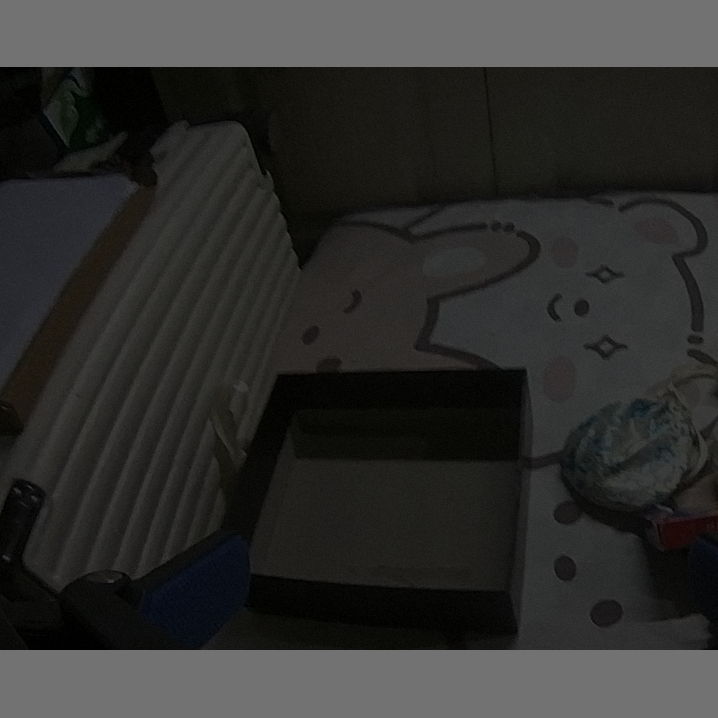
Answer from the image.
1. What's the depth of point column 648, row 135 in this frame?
Around 25.9 in
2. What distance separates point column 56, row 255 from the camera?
Around 16.6 in
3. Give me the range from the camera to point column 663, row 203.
Around 26.3 in
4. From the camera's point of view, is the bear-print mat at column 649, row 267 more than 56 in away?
No
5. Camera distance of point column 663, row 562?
Around 15.7 in
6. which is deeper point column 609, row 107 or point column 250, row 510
Point column 609, row 107
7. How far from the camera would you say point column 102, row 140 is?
Around 28.5 in
